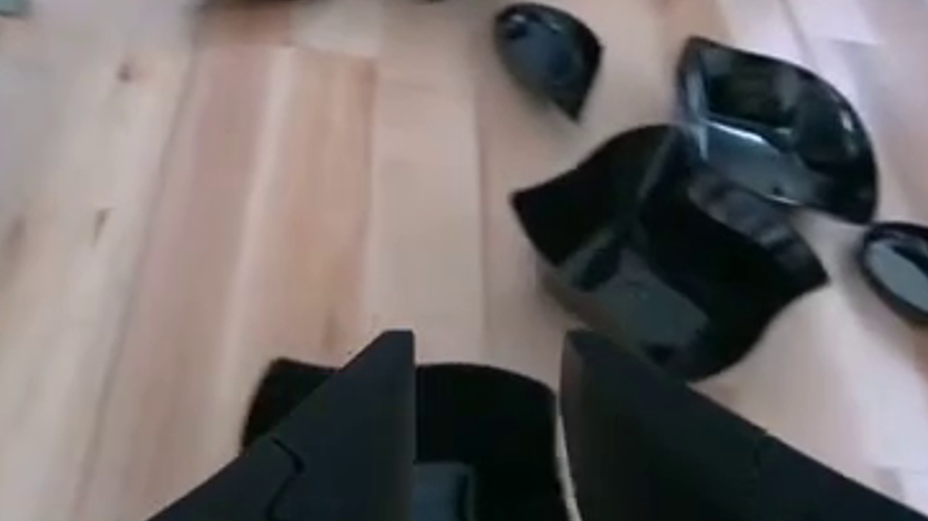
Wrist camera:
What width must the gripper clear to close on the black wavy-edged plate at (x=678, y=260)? 8.6 centimeters.
